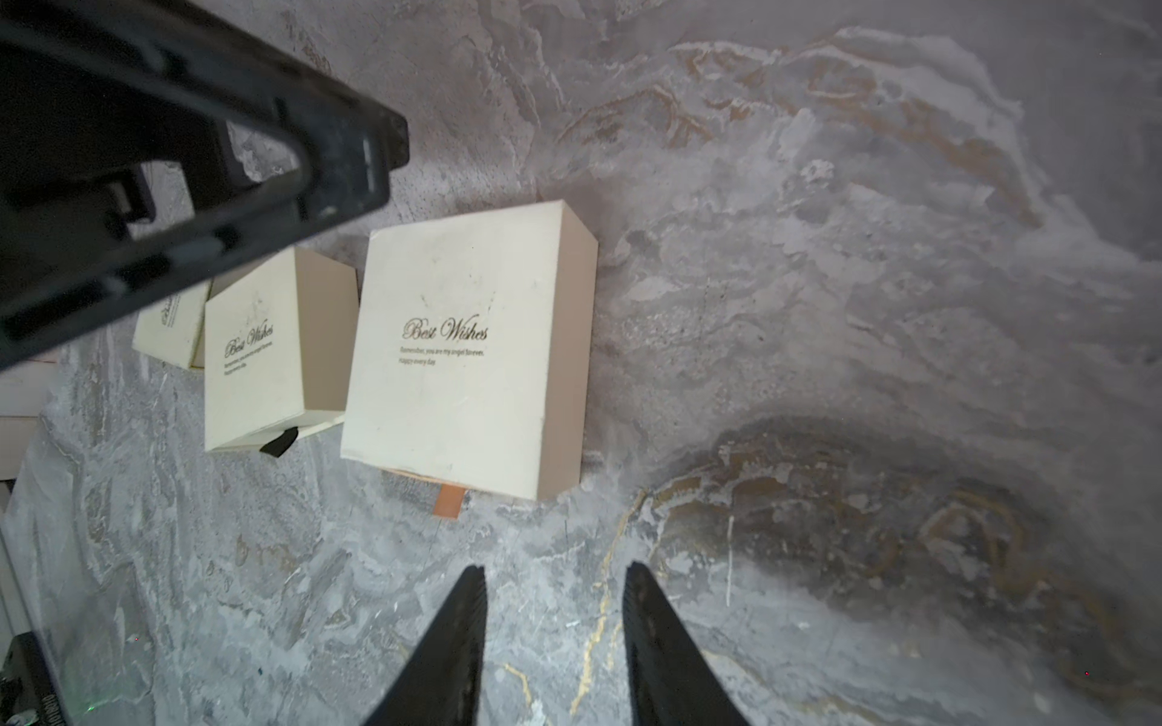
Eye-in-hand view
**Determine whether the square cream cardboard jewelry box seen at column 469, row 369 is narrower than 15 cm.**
yes

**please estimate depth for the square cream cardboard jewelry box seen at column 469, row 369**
roughly 14.3 cm

